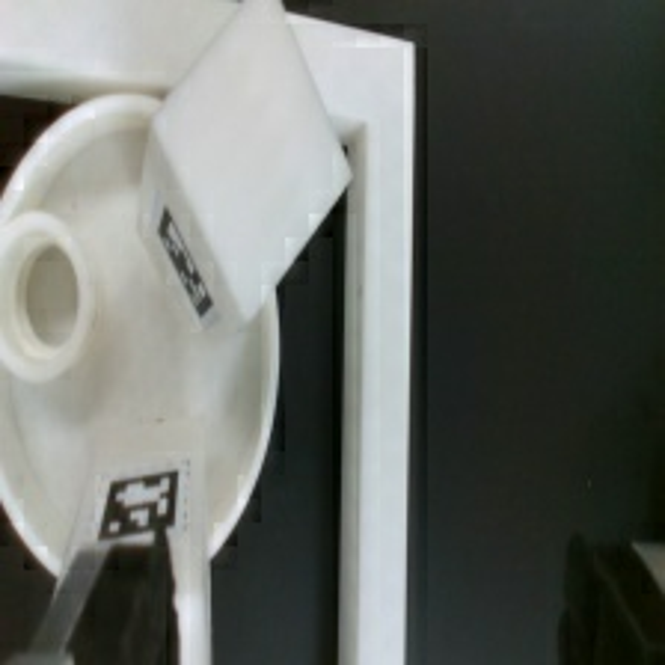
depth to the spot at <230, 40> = 11.1 centimetres
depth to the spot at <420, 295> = 22.4 centimetres
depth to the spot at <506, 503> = 23.7 centimetres
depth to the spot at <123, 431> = 17.5 centimetres
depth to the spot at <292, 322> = 20.9 centimetres
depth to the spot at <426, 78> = 22.3 centimetres
